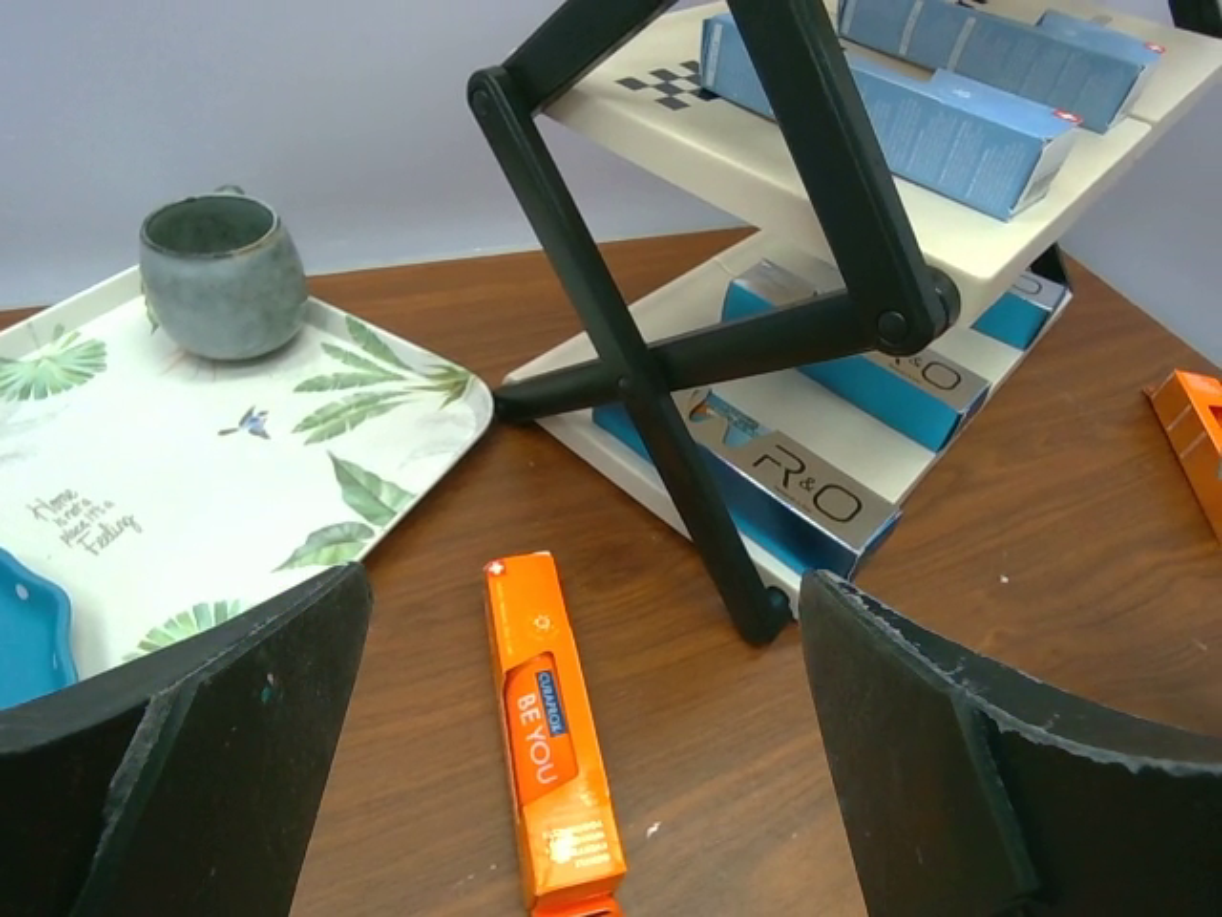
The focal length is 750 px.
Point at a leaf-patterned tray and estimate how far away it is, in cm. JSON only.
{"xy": [176, 486], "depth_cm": 42.8}
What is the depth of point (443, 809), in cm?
33.5
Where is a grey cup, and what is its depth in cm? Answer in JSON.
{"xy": [222, 276], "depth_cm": 44.4}
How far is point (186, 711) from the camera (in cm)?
8.4
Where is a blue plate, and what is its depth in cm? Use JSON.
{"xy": [35, 610], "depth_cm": 34.8}
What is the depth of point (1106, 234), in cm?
79.2
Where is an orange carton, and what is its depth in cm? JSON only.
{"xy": [569, 849], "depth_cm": 30.2}
